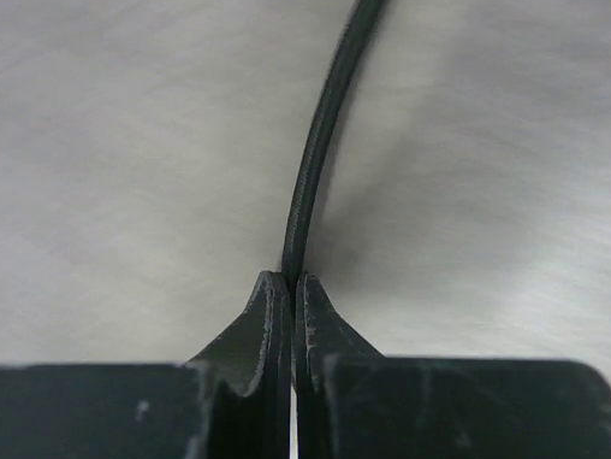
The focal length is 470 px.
The surface at [285, 130] sits 13.5 cm from the camera.
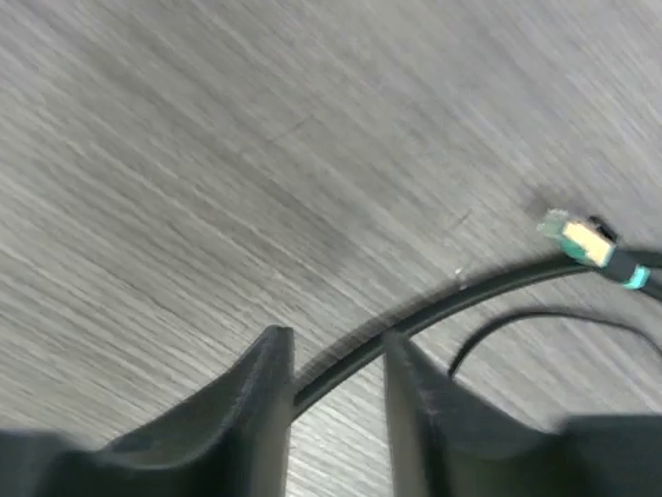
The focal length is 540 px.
The surface at [207, 239] sits 16.6 cm from the camera.
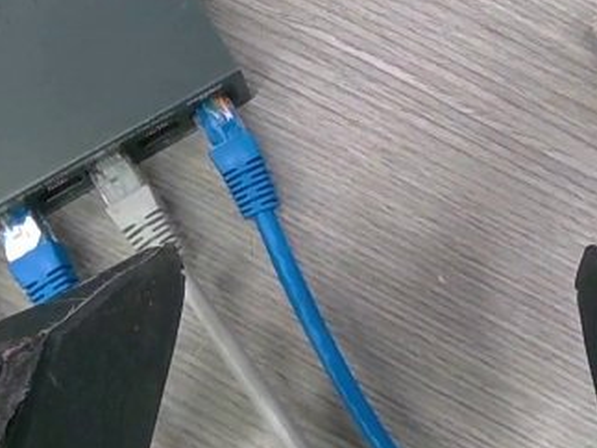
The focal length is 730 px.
The surface at [69, 319] sits 10.7 cm from the camera.
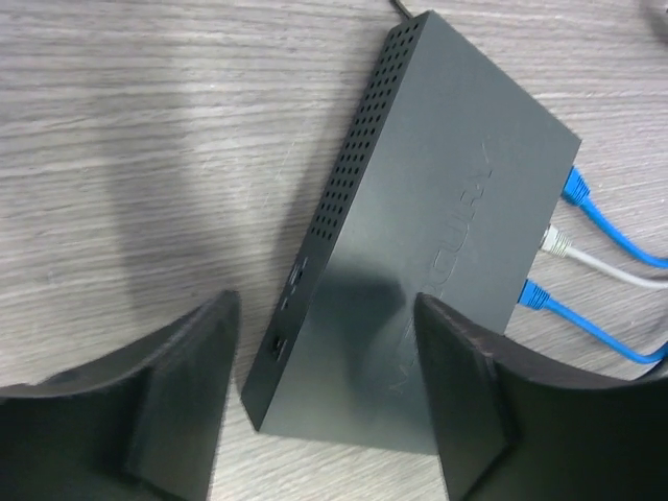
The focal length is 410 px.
The surface at [593, 314] sits 25.8 cm from the camera.
